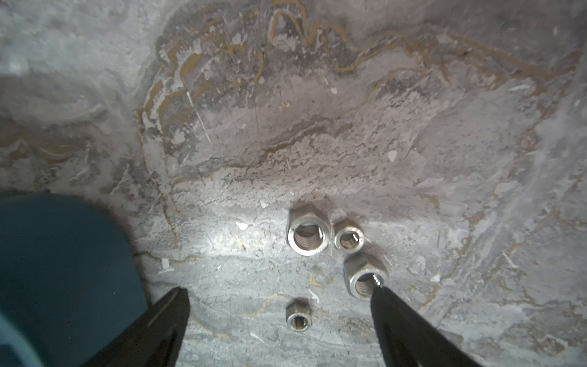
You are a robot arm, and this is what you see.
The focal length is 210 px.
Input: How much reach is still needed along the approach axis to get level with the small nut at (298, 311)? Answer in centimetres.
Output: 2.3 cm
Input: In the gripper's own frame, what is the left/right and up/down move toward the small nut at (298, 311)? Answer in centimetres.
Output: right: 1.0 cm / down: 4.5 cm
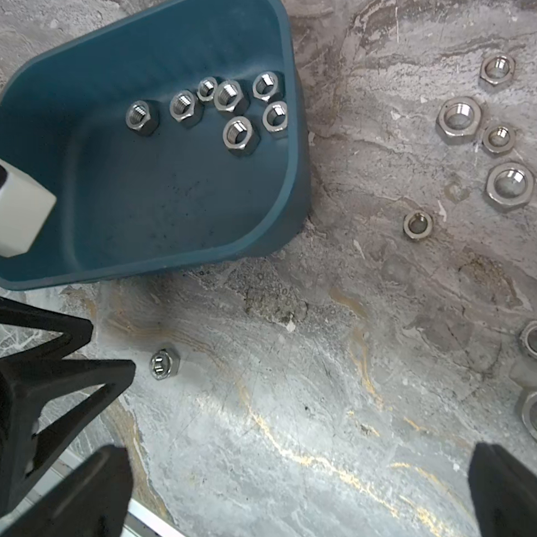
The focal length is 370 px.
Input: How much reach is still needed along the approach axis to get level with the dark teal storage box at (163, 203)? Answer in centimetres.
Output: 21.9 cm
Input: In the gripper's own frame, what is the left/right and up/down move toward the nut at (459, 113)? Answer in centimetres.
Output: right: 9.6 cm / up: 5.6 cm
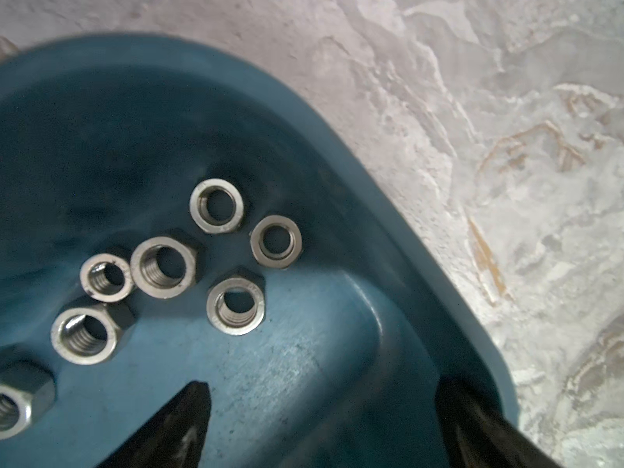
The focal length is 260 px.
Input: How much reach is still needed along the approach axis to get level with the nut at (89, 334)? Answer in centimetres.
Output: 2.3 cm
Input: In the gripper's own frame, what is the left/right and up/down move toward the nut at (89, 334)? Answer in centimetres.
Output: left: 10.3 cm / up: 0.1 cm
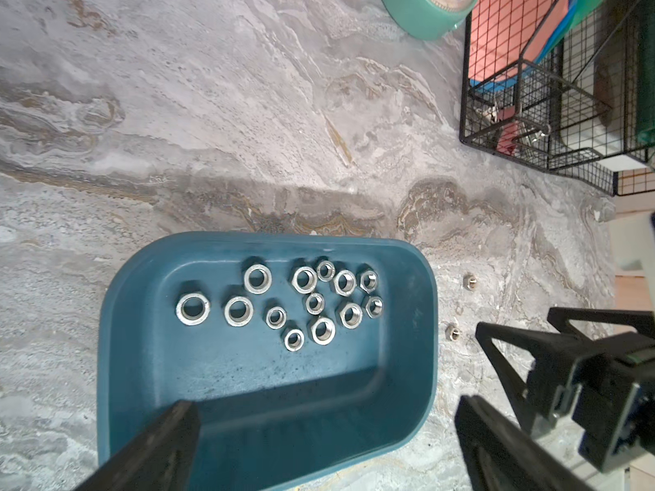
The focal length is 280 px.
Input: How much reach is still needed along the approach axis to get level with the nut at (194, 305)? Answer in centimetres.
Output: 11.7 cm
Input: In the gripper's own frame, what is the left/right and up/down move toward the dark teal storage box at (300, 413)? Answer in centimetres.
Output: left: 2.4 cm / down: 14.9 cm
